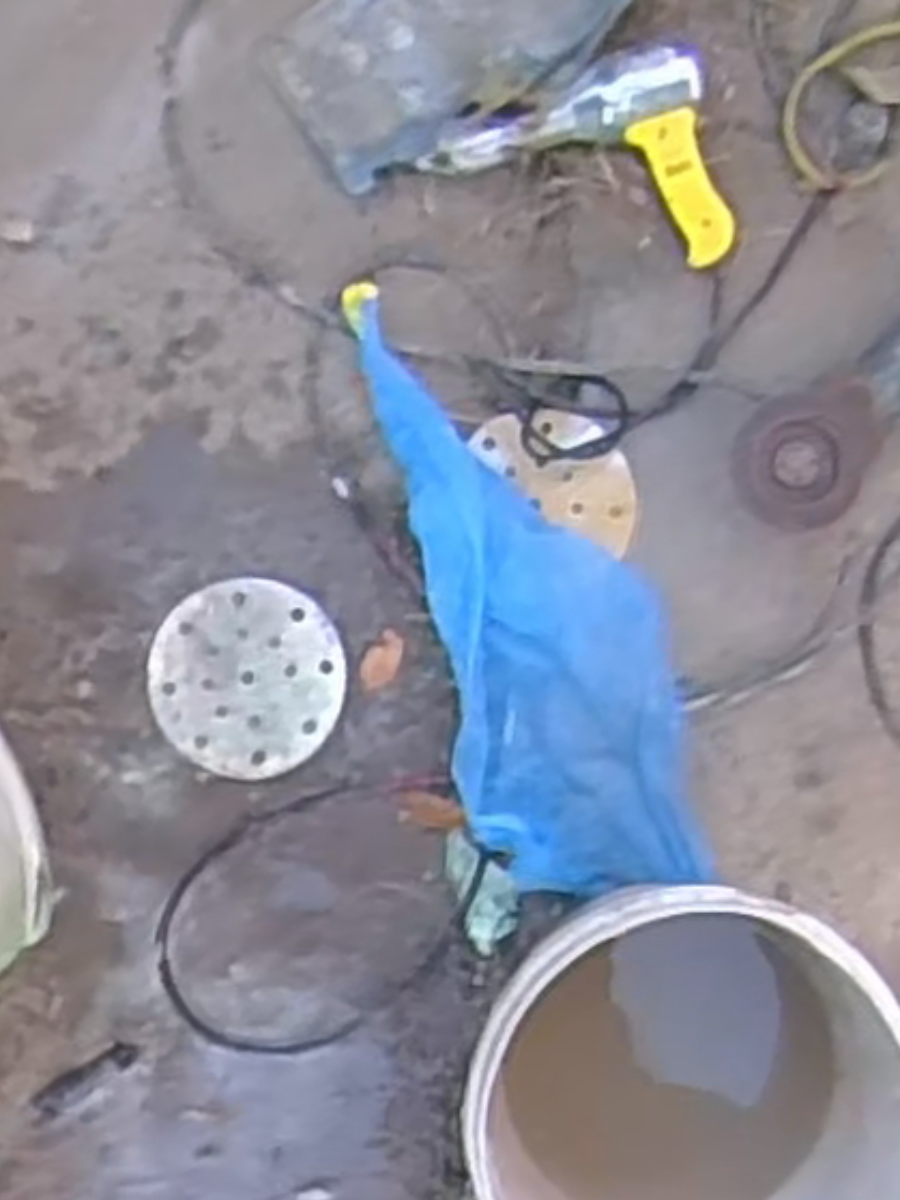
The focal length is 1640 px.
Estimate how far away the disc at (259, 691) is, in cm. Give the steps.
Edge pixels: (246, 576), (247, 782)
Real size ≈ 14.8 cm
Apparent size = √((247 − 246)² + (782 − 576)²) = 206 px
Distance from the camera = focal length × real size ÷ apparent size = 1640 × 14.8 ÷ 206 = 117.8 cm
